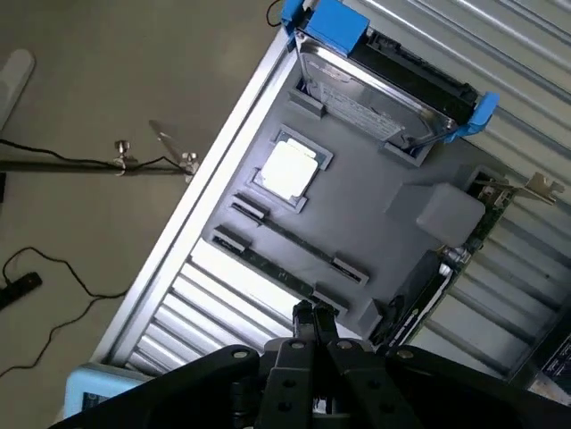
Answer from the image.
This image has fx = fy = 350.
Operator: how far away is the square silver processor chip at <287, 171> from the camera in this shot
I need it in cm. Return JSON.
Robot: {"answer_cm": 31.9}
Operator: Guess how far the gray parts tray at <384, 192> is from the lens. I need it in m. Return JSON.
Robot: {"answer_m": 0.324}
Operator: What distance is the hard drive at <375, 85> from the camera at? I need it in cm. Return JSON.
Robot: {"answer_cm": 18.1}
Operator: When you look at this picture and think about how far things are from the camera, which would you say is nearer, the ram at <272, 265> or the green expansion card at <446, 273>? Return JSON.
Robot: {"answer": "green expansion card"}
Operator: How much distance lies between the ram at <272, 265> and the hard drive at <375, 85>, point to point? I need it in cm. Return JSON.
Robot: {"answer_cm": 20.3}
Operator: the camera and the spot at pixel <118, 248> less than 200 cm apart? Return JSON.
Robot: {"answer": true}
